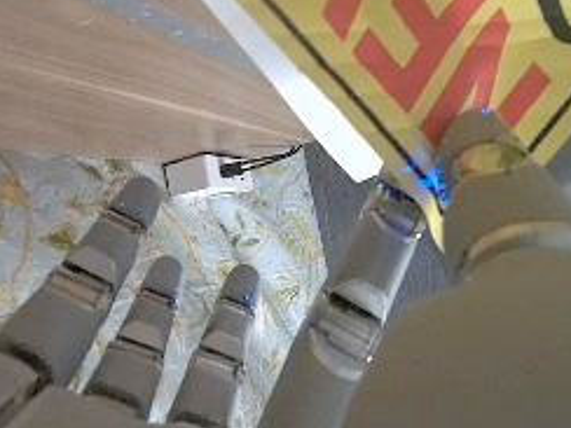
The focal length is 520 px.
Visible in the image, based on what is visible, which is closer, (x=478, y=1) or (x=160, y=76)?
(x=478, y=1)

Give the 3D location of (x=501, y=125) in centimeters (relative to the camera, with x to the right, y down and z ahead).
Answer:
(4.5, -1.6, 12.1)

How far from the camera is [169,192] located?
0.760m

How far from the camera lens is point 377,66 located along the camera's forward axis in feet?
0.423

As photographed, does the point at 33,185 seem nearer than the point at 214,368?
No

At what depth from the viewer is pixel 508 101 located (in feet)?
0.462

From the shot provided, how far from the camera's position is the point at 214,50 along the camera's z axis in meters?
0.397

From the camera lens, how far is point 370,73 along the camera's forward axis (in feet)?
0.422

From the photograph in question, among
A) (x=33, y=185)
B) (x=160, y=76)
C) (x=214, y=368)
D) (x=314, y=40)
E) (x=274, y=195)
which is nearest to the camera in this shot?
(x=314, y=40)

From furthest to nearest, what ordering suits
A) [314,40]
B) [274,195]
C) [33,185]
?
[274,195]
[33,185]
[314,40]

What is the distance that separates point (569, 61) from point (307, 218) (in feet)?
3.015

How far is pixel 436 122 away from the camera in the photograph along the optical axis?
0.135 meters

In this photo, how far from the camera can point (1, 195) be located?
0.468m

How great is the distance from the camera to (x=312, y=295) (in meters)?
1.029

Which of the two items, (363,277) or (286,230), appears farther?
(286,230)

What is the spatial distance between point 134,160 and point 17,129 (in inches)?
9.49

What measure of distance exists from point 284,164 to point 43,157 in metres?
0.548

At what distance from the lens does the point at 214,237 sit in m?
0.828

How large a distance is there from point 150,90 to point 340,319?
0.359 metres

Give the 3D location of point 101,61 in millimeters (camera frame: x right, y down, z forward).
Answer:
(-129, -95, 369)

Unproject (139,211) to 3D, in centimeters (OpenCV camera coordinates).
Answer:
(-4.6, 0.0, 16.1)
